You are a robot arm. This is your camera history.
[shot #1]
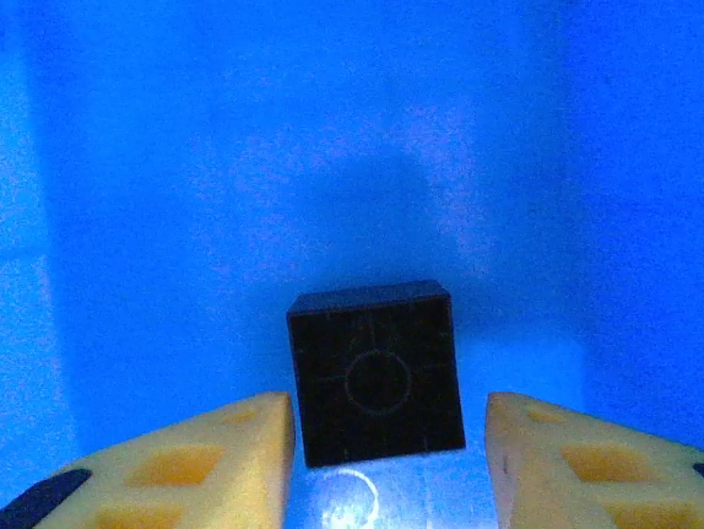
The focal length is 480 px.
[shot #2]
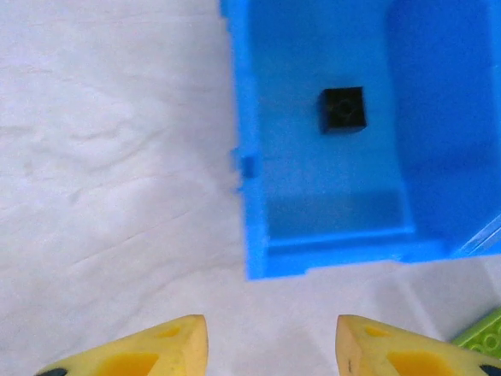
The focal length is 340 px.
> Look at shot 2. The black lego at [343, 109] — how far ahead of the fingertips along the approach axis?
19.9cm or so.
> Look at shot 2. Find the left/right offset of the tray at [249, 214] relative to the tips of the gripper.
Best guess: 1.0cm left.
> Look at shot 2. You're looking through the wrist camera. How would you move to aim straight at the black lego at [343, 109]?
Move 5.8cm right and 2.6cm up to align with the black lego at [343, 109].
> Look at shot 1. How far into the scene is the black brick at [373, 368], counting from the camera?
Depth: 9.2cm.
